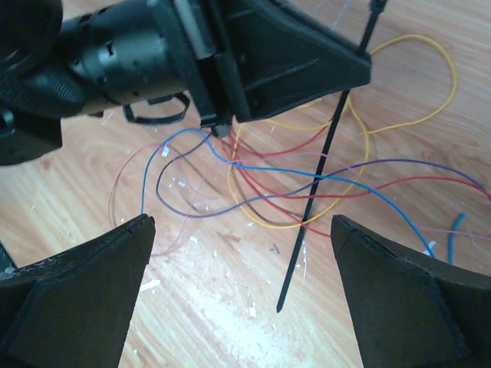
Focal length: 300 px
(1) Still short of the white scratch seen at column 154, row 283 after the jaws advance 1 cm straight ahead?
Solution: Yes.
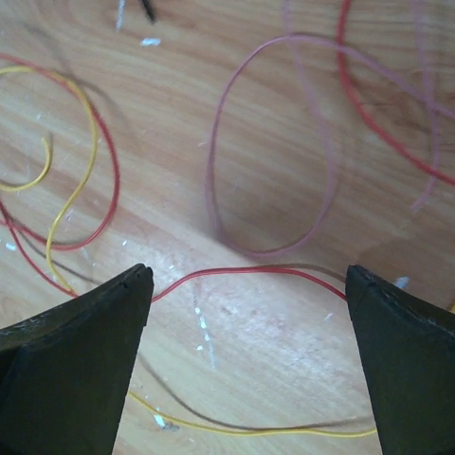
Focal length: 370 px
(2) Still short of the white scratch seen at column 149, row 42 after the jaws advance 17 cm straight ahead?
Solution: No.
